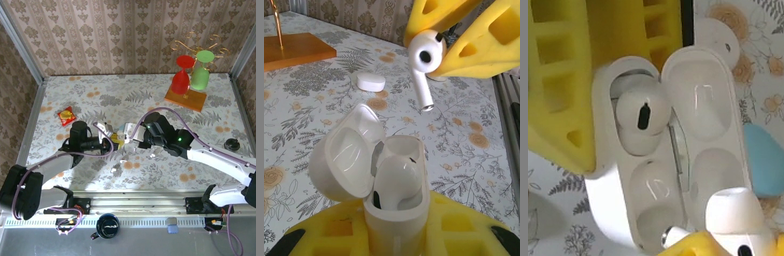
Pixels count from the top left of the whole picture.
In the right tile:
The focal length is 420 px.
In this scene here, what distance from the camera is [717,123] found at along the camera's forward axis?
126mm

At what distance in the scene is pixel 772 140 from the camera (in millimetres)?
311

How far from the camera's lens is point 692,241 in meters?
0.088

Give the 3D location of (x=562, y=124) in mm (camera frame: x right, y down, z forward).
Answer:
(-25, -1, 122)

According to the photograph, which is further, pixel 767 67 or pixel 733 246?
pixel 767 67

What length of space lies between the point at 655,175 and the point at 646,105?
23 mm

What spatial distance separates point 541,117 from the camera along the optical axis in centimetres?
11.8

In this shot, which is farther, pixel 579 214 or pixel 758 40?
pixel 758 40

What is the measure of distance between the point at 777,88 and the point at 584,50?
0.266 metres

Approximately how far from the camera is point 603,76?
0.396 feet

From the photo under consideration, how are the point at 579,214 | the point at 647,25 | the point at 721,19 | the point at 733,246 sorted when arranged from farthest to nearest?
1. the point at 721,19
2. the point at 579,214
3. the point at 647,25
4. the point at 733,246

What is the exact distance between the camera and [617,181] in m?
0.125

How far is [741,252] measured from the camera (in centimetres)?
8.4

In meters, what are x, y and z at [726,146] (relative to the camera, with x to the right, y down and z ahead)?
(0.021, 0.006, 0.126)

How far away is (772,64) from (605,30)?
25.3cm

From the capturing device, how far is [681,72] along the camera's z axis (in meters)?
0.126
